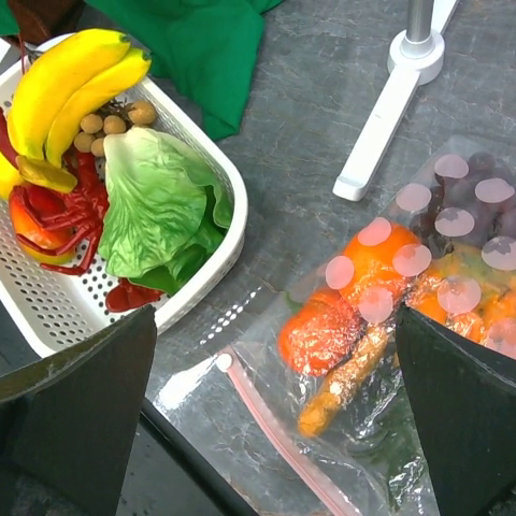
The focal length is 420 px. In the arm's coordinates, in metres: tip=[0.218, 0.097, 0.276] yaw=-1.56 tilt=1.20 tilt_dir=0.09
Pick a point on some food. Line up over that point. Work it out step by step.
Food: at (317, 338)
Where the gripper would land: (323, 360)
Offset right in the image ~ -0.004 m
Offset up in the image ~ 0.017 m
Image right, in the arm's axes = (cos(yaw), sin(yaw)) = (cos(-1.56), sin(-1.56)) = (0.011, -1.000)
Image up, in the arm's axes = (-sin(yaw), cos(yaw)) = (1.000, 0.011)
Move = offset right * image right + offset up * image up = -0.004 * (0.011, -1.000) + 0.017 * (1.000, 0.011) = (0.017, 0.004) m
New position = tip + move = (0.218, 0.097) + (0.017, 0.004) = (0.235, 0.101) m
Distance to move = sqrt(0.017**2 + 0.004**2) = 0.017 m
Lined up already (within 0.02 m)? 0.017 < 0.02, so yes
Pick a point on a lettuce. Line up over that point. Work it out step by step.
Lettuce: at (169, 215)
Where the gripper would land: (323, 360)
Offset right in the image ~ -0.126 m
Offset up in the image ~ 0.121 m
Image right, in the arm's axes = (cos(yaw), sin(yaw)) = (cos(-1.56), sin(-1.56)) = (0.011, -1.000)
Image up, in the arm's axes = (-sin(yaw), cos(yaw)) = (1.000, 0.011)
Move = offset right * image right + offset up * image up = -0.126 * (0.011, -1.000) + 0.121 * (1.000, 0.011) = (0.120, 0.127) m
New position = tip + move = (0.218, 0.097) + (0.120, 0.127) = (0.338, 0.224) m
Distance to move = sqrt(0.120**2 + 0.127**2) = 0.175 m
Lined up already (within 0.02 m)? 0.175 >= 0.02, so no
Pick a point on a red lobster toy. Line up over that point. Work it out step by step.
Red lobster toy: at (87, 201)
Where the gripper would land: (323, 360)
Offset right in the image ~ -0.248 m
Offset up in the image ~ 0.173 m
Image right, in the arm's axes = (cos(yaw), sin(yaw)) = (cos(-1.56), sin(-1.56)) = (0.011, -1.000)
Image up, in the arm's axes = (-sin(yaw), cos(yaw)) = (1.000, 0.011)
Move = offset right * image right + offset up * image up = -0.248 * (0.011, -1.000) + 0.173 * (1.000, 0.011) = (0.170, 0.250) m
New position = tip + move = (0.218, 0.097) + (0.170, 0.250) = (0.388, 0.347) m
Distance to move = sqrt(0.170**2 + 0.250**2) = 0.302 m
Lined up already (within 0.02 m)? 0.302 >= 0.02, so no
